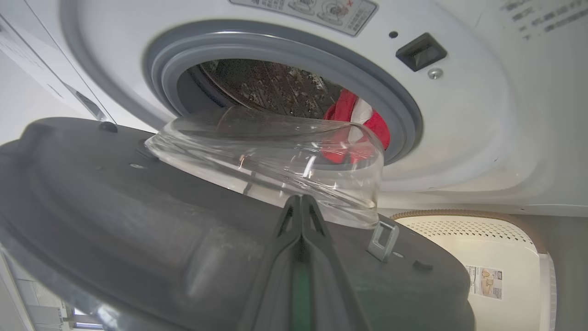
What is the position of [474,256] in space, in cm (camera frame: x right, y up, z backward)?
(37.0, -15.1, -44.7)

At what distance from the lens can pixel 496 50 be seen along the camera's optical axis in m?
0.132

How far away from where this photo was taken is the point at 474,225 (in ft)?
1.358

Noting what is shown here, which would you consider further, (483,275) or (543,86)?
(483,275)

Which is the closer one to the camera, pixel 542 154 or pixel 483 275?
pixel 542 154

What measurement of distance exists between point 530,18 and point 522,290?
50.8 centimetres

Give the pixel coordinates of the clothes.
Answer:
(379, 129)

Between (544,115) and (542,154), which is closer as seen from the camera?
(544,115)

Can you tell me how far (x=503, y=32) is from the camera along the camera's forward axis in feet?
0.395

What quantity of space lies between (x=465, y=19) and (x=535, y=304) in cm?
52.3

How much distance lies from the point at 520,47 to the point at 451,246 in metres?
0.426

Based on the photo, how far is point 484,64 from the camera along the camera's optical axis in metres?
0.142

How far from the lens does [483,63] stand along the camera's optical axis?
0.464ft

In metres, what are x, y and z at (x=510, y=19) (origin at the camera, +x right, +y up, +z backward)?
(0.117, 0.087, -0.113)

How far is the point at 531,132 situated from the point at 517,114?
0.110ft

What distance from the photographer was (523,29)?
11.6cm

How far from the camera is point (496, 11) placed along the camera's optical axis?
0.111 metres

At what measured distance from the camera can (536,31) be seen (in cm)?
11.5
